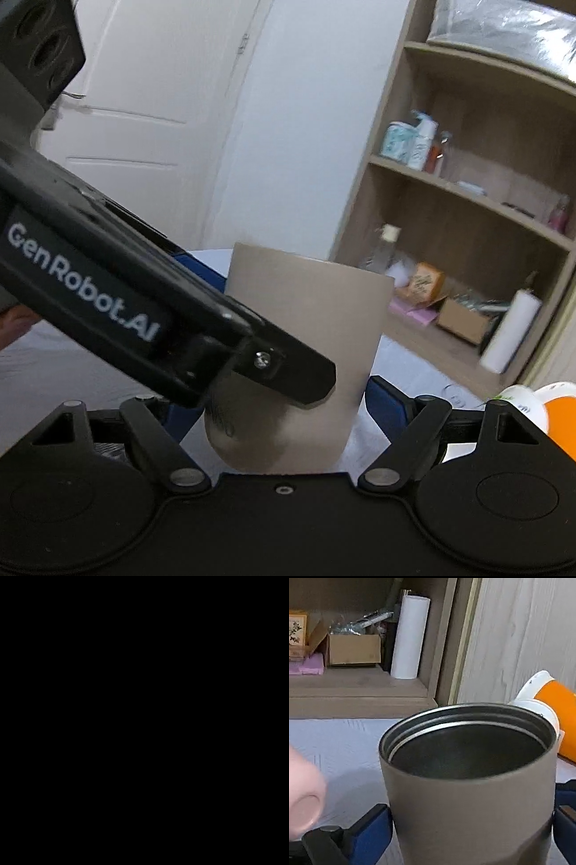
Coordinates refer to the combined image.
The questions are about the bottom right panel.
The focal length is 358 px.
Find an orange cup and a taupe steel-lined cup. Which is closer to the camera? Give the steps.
Orange cup: pixel (575, 724), depth: about 38.6 cm
Taupe steel-lined cup: pixel (468, 806), depth: about 11.0 cm
Compare the depths: 11.0 < 38.6
Closer to the camera: taupe steel-lined cup
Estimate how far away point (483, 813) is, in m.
0.111
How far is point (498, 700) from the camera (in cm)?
74.1
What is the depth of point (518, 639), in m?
0.686
